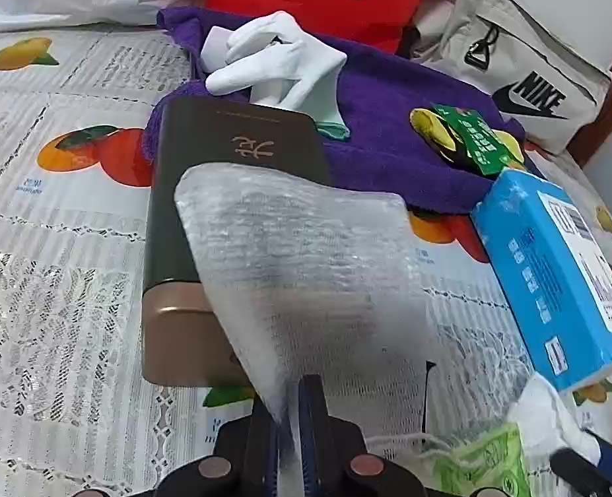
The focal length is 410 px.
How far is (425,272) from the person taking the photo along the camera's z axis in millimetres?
254

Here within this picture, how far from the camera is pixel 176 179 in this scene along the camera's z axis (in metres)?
0.145

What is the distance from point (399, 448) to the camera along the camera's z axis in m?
0.163

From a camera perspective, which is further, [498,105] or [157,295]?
[498,105]

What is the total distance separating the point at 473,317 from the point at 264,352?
176 millimetres

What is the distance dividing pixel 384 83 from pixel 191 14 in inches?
8.51

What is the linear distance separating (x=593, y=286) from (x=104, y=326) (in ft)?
0.932

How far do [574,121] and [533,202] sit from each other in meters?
0.385

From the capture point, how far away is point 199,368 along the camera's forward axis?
143 mm

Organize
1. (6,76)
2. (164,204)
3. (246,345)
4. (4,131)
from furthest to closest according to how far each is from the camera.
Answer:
(6,76), (4,131), (164,204), (246,345)

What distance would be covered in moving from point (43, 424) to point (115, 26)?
0.383 meters

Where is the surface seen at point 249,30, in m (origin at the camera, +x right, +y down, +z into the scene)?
(-0.037, -0.155, 0.255)

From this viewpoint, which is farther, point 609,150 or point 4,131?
point 609,150

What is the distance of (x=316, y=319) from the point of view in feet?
0.427

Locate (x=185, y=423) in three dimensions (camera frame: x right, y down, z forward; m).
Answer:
(-0.048, 0.069, 0.146)

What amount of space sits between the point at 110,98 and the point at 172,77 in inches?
2.45

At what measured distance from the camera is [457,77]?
45.1 cm

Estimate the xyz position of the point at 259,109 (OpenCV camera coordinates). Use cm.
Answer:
(-2.2, -6.9, 19.1)

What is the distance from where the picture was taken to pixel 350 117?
33.8cm

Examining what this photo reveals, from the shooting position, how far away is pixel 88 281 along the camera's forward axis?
6.68 inches

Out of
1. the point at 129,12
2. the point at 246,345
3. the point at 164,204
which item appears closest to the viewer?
the point at 246,345

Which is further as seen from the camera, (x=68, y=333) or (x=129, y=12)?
(x=129, y=12)

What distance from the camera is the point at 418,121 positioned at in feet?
1.165
